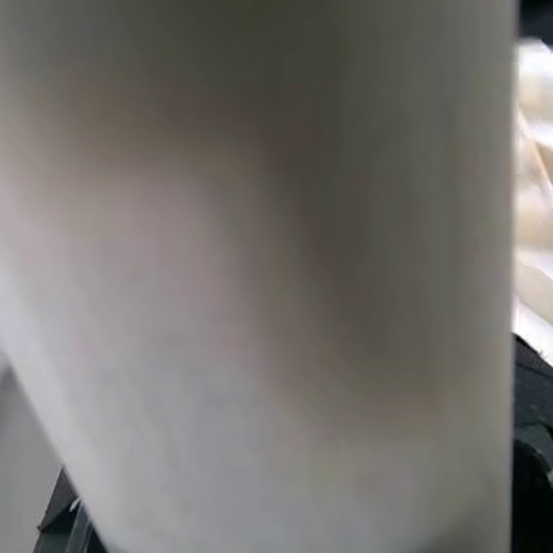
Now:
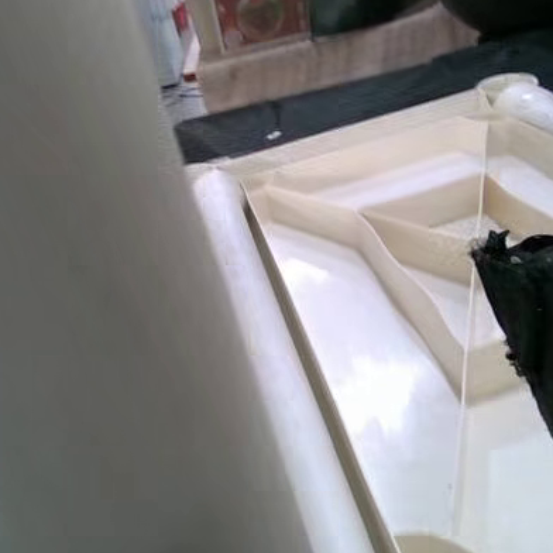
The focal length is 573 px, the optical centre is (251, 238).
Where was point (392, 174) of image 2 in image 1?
hidden
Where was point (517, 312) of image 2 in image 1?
on the gripper
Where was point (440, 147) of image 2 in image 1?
hidden
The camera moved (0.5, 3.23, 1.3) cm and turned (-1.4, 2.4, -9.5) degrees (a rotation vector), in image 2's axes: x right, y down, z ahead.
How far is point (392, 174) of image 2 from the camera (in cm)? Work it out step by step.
Match in image 1: hidden, so can't triangulate
Depth by eye ≈ 42.7 cm
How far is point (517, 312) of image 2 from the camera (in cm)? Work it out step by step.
Match in image 1: it moves with the camera, so can't triangulate
Depth by eye ≈ 8.8 cm
